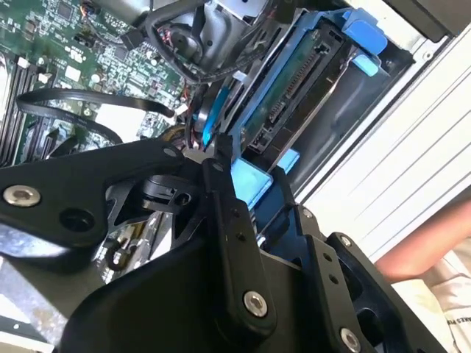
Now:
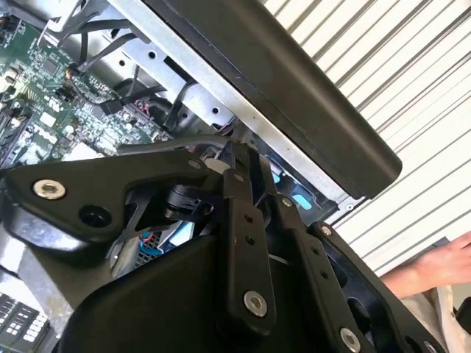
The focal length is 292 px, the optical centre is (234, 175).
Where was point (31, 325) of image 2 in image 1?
hidden
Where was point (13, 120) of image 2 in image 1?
[40, 76]
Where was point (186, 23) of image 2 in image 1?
out of view
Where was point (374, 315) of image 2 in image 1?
on the gripper
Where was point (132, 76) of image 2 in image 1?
[148, 8]
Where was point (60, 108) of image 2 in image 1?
[83, 58]
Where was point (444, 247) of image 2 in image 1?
out of view
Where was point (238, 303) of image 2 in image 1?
on the gripper
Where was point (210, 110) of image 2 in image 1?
[239, 0]
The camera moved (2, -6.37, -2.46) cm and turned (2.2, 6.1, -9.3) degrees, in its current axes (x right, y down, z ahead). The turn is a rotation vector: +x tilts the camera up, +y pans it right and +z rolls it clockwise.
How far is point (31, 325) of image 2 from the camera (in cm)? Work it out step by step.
Match in image 1: hidden, so can't triangulate
Depth: about 35.3 cm
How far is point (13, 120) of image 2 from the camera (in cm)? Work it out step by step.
Match in image 1: (40, 76)
Lens distortion: small
Corrected for the turn = (40, 76) rotated by (-2.2, -6.1, 9.3) degrees = (15, 47)
Parallax in y = 47 - 120 = -73 px
Pixels from centre = 47 - 175 = -128 px
Depth = (focal length * move down - pixels from centre * move ahead) / parallax = (292 * (-6.37) - (-128) * (-2.46)) / (-73) = (-1860.04 - 314.88) / (-73) = -2174.92 / (-73) = 29.8 cm
